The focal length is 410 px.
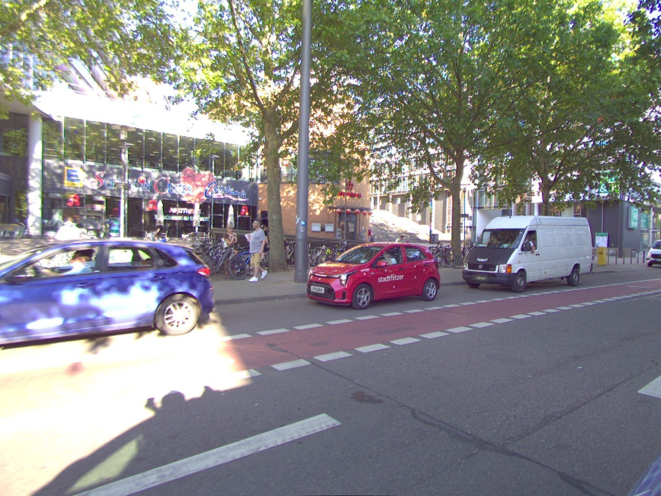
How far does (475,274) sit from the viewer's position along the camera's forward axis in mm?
12945

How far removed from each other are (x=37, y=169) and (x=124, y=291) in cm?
3364

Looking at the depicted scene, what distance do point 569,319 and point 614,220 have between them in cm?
5072

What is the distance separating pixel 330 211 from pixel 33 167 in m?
25.0

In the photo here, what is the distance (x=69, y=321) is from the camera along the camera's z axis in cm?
569

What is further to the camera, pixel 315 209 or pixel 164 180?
pixel 315 209

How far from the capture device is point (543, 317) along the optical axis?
8073mm

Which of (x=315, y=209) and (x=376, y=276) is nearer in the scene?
(x=376, y=276)

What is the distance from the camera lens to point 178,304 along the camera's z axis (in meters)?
6.86

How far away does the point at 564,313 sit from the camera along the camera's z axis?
8595 mm

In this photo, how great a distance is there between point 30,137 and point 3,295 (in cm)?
3407

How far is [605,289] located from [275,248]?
11.7m

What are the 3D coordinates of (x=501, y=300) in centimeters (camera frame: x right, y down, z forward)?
(442, 130, 1039)

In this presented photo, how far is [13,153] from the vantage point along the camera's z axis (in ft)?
107

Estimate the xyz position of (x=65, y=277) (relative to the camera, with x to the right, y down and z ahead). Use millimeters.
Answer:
(-3563, 377, 5707)

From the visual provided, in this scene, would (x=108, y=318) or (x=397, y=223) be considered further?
(x=397, y=223)

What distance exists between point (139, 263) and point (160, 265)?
31 cm

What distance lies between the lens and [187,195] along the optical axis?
40.3m

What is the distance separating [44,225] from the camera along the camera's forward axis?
111 feet

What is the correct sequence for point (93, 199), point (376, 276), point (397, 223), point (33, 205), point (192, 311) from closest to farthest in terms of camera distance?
point (192, 311), point (376, 276), point (33, 205), point (93, 199), point (397, 223)

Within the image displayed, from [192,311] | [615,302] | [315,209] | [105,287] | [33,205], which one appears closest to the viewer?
[105,287]

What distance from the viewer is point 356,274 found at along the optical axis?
29.6 feet

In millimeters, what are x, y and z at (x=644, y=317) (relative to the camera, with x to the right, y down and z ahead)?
(6421, 1369, 8112)
